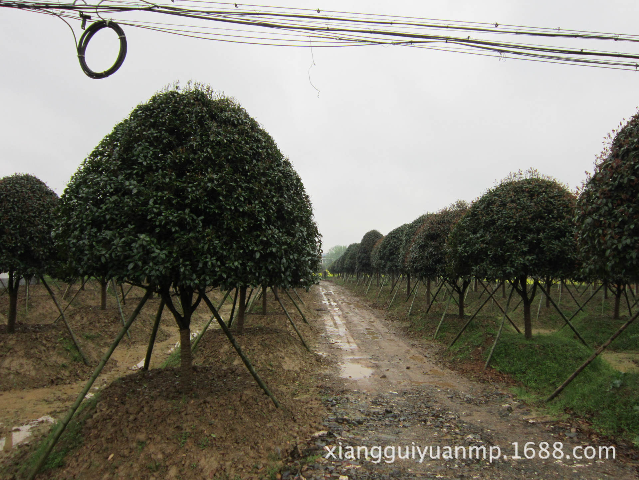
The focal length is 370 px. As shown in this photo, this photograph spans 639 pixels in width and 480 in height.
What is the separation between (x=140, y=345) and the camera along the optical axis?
47.5 ft

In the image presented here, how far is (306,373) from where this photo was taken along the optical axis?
10.6 m

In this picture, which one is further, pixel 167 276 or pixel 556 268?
pixel 556 268

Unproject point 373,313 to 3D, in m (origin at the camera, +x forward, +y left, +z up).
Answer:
(25.64, -3.76, -5.10)

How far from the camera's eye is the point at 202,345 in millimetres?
10992

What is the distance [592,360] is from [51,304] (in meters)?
22.4

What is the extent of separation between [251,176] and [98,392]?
16.3ft

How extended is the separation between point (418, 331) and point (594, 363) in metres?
8.52

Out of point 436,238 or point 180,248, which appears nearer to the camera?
point 180,248

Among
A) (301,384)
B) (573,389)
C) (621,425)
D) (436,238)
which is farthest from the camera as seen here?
(436,238)

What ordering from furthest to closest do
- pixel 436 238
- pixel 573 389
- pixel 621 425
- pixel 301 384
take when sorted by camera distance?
pixel 436 238 → pixel 301 384 → pixel 573 389 → pixel 621 425

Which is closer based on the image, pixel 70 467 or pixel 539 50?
pixel 70 467

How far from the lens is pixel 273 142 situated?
7777 millimetres

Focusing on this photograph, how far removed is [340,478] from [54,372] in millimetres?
9317

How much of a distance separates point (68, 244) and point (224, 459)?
4.23 metres

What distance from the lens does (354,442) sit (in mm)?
6129

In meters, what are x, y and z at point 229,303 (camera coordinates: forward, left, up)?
(27.06, 6.60, -4.67)

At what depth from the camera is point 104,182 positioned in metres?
6.02

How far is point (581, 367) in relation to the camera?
755cm

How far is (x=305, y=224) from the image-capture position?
7699 mm

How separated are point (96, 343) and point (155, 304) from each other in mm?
5487

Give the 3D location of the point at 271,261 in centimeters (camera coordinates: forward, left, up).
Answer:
(649, 84, -38)

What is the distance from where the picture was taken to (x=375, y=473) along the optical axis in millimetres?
5211
